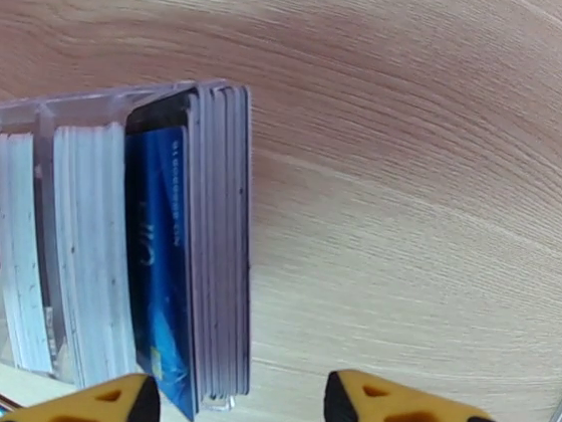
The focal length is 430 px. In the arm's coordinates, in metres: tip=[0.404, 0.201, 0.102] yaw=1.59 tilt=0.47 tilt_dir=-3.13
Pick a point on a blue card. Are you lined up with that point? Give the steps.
Blue card: at (164, 267)
Going straight down, the gripper lands at: (243, 359)
Error right in the image ~ -0.021 m
Error up in the image ~ 0.026 m
Image right, in the arm's axes = (cos(yaw), sin(yaw)) = (cos(1.59), sin(1.59)) = (-0.019, 1.000)
Image up, in the arm's axes = (-sin(yaw), cos(yaw)) = (-1.000, -0.019)
Move = error right * image right + error up * image up = -0.021 * (-0.019, 1.000) + 0.026 * (-1.000, -0.019) = (-0.026, -0.021) m
Goal = tip + move = (0.404, 0.201) + (-0.026, -0.021) = (0.378, 0.180) m
Length of the move = sqrt((-0.026)**2 + (-0.021)**2) = 0.033 m
Lined up (within 0.02 m)? 0.033 >= 0.02, so no
